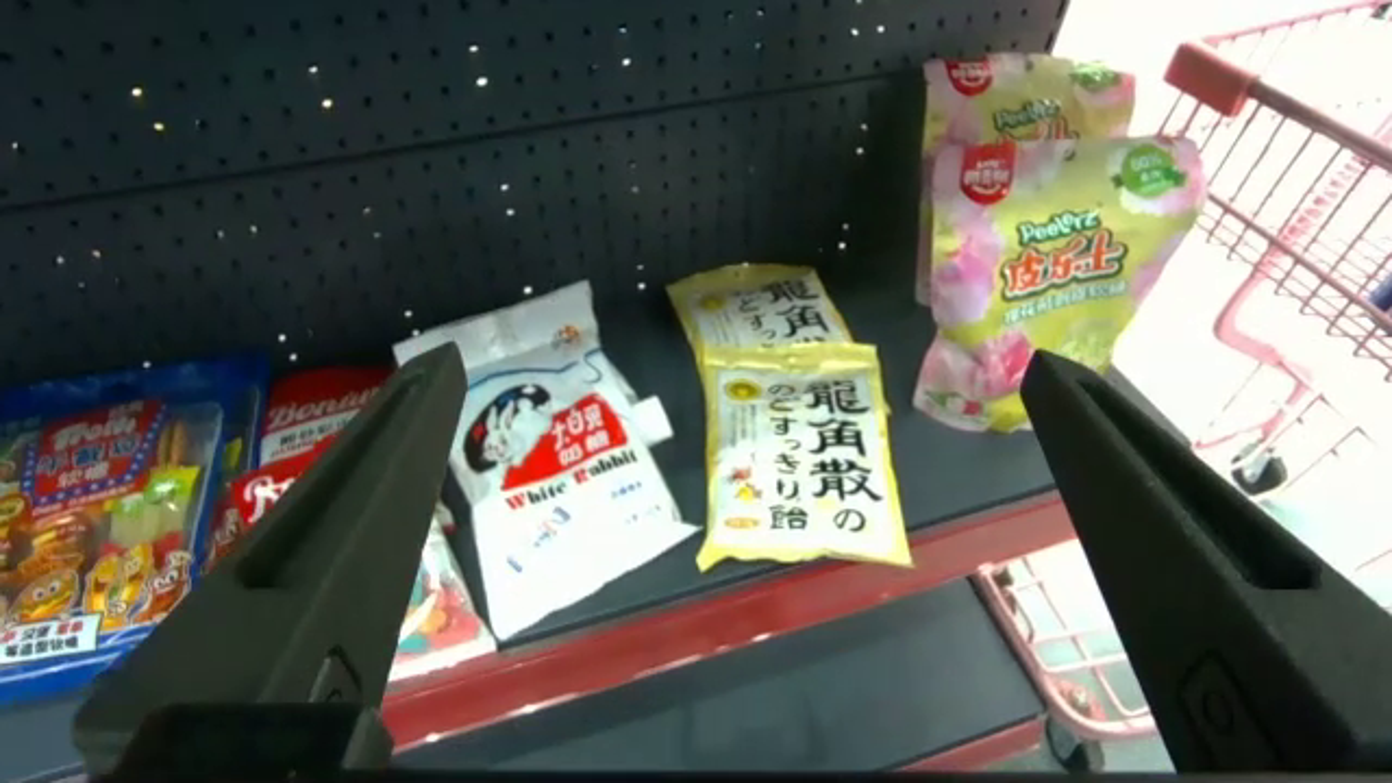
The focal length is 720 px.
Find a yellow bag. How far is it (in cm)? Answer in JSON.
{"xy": [799, 466], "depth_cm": 47.5}
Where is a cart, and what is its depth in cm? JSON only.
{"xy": [1297, 155], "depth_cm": 44.3}
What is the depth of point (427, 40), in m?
0.45
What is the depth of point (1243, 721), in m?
0.08
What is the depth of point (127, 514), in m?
0.45
